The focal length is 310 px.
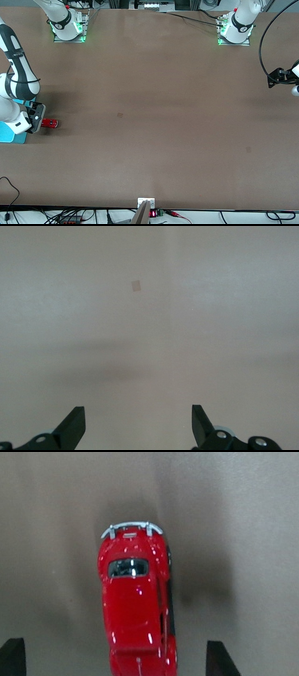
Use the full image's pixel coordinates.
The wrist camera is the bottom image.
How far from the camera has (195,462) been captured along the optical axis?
0.644 feet

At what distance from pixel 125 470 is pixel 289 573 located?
12.9cm

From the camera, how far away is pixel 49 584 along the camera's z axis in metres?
0.228

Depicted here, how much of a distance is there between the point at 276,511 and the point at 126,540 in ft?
0.323

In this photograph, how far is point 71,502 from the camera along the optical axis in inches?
8.31

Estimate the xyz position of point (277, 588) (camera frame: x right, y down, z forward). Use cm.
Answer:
(8.5, 1.6, 21.1)

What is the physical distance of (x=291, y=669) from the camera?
0.225 metres

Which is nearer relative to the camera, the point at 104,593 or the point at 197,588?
the point at 104,593

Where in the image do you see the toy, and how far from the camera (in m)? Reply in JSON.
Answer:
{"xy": [137, 611], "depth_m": 0.186}

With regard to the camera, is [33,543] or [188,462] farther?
[33,543]

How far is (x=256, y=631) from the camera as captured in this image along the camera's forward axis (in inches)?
8.67

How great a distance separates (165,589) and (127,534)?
43 millimetres

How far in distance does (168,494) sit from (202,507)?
0.95 inches

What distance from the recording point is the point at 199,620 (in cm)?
22.3

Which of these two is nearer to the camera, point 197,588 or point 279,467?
point 279,467

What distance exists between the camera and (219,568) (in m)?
0.212

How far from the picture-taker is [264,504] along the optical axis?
199 mm

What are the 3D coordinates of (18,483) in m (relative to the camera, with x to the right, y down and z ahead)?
(-0.093, -0.057, 0.212)
